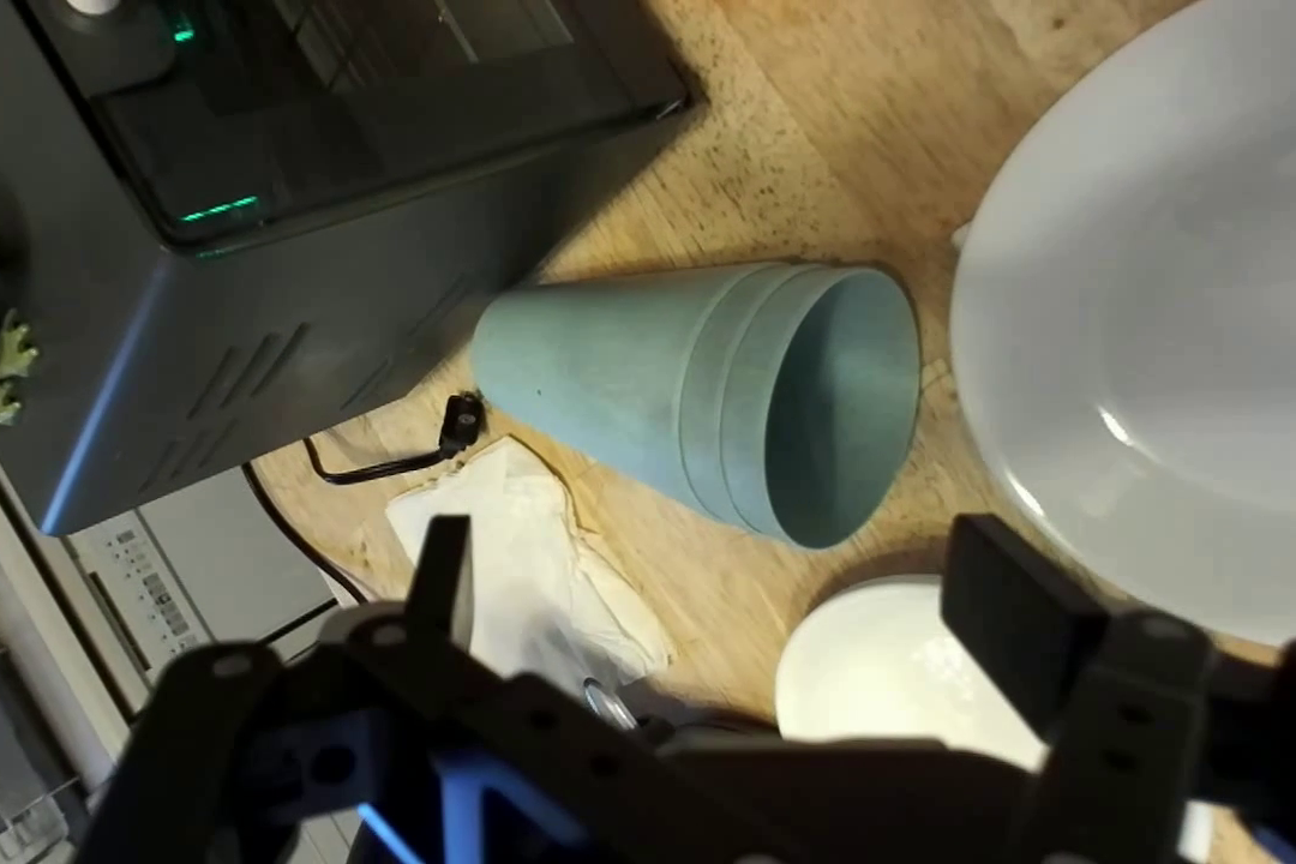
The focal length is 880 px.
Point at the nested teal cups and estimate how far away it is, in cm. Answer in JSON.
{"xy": [627, 377], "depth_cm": 28.5}
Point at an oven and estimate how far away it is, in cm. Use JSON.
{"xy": [337, 305], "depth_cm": 27.9}
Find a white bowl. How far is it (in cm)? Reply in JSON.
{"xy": [868, 672], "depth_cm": 34.5}
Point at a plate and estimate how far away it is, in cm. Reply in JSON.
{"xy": [1153, 299], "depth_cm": 24.6}
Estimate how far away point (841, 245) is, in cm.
30.6
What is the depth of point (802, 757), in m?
0.094
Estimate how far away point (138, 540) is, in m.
1.343
